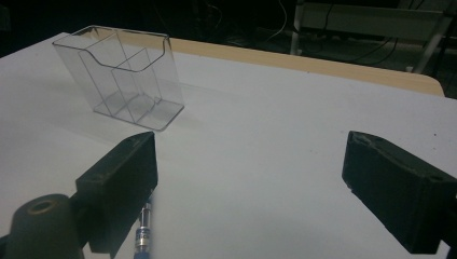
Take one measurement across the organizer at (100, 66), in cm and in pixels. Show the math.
Actual span ~ 13.4 cm
Opposite edges: (70, 71), (179, 84)
Apparent span = sqrt((179 - 70)**2 + (84 - 71)**2) = 110 px
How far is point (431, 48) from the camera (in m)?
1.252
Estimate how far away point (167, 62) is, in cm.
26.8
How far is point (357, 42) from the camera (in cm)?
181.1
